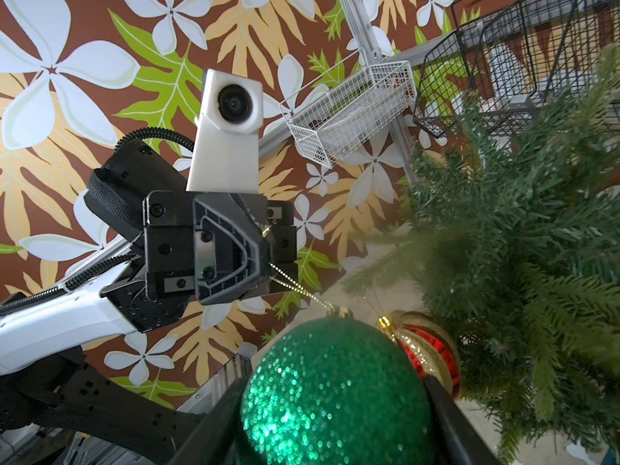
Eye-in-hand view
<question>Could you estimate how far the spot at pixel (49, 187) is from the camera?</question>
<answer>approximately 56.5 cm</answer>
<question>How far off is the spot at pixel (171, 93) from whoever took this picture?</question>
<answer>approximately 59.6 cm</answer>
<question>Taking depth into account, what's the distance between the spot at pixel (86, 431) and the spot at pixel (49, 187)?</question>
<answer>approximately 41.4 cm</answer>
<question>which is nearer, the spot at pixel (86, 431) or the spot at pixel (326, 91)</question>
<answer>the spot at pixel (86, 431)</answer>
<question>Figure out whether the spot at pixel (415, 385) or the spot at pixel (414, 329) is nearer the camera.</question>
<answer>the spot at pixel (415, 385)</answer>
